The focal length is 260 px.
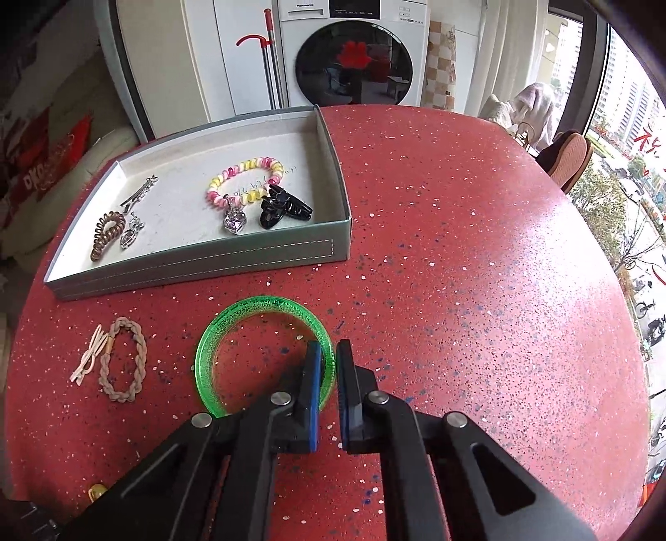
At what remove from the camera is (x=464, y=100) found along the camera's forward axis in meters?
0.90

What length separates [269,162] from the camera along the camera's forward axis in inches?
8.48

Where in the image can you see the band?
(123, 358)

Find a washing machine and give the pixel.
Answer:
(354, 54)

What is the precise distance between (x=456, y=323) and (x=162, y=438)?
0.19 metres

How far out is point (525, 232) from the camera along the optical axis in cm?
17.7

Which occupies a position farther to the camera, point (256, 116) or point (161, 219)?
point (256, 116)

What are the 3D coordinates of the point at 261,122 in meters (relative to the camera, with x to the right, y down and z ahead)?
(-0.076, -0.190, 0.251)

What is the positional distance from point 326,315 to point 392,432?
0.09m

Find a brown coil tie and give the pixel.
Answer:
[106,235]

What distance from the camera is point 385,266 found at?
16.2 centimetres

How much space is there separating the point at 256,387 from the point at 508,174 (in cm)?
32.7

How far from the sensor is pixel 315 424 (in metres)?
0.07

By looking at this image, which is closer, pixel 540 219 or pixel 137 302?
pixel 137 302

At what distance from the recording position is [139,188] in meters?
0.24

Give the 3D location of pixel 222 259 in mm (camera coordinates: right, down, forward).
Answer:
(-63, -15, 146)

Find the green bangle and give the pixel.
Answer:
[233, 316]

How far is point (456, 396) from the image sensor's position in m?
0.12

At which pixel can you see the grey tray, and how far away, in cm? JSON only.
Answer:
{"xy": [200, 262], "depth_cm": 14.6}

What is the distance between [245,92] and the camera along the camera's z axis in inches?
34.16

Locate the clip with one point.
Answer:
(90,354)

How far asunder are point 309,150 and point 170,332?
0.21 metres

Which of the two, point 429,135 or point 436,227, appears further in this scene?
point 429,135
